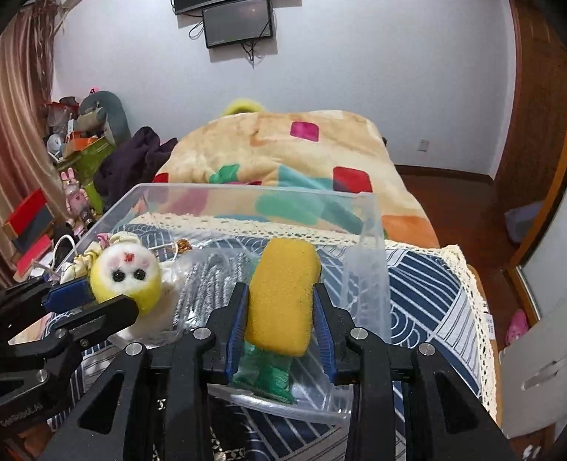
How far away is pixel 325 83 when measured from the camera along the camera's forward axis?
1.174 m

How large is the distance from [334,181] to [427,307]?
362mm

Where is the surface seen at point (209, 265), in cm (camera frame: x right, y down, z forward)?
(-5.3, 2.5, 15.7)

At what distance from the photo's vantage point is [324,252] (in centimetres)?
22.9

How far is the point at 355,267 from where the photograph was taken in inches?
8.13

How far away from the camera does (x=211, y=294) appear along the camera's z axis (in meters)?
0.138

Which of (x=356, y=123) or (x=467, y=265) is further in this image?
(x=356, y=123)

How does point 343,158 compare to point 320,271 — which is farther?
point 343,158

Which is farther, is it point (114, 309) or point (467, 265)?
point (467, 265)

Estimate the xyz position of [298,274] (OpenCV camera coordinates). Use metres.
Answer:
(0.008, 0.023, 0.119)

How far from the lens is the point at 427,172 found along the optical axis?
4.928 ft

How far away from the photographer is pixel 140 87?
1130mm

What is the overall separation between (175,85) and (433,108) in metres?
1.750

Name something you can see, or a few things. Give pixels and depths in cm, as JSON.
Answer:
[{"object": "blue-and-white patterned cover", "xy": [425, 286], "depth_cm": 17.6}, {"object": "yellow sponge", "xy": [283, 294], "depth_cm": 11.0}, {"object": "plush ball", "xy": [127, 275], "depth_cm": 10.3}]

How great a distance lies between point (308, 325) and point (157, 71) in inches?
66.53

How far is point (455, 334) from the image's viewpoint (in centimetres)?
13.2

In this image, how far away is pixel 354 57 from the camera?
1.034m

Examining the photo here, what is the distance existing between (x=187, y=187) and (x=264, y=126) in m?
0.508
